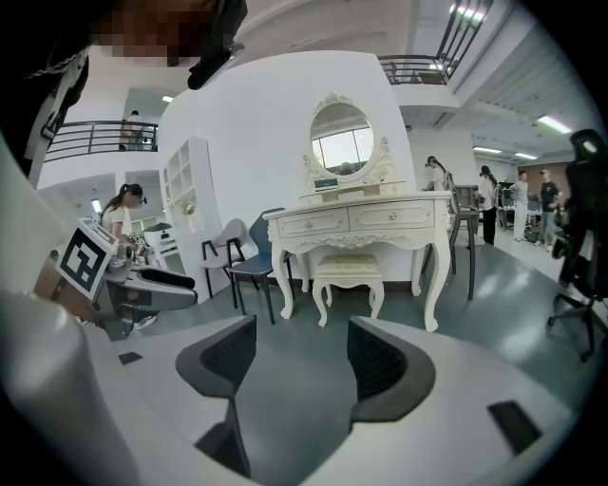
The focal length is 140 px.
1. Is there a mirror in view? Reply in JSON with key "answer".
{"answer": "yes"}
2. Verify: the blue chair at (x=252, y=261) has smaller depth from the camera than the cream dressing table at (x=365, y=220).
Nope.
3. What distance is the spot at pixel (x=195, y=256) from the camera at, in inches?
Around 49.0 in.
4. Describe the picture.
A fisheye view past gripper jaws shows a bright indoor space with ornate cream furniture against a white wall, several chairs and people in the background.
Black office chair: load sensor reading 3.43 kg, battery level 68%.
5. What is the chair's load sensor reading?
3.43 kg
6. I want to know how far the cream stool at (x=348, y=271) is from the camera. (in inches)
Around 26.9 in.
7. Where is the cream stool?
Under the dressing table
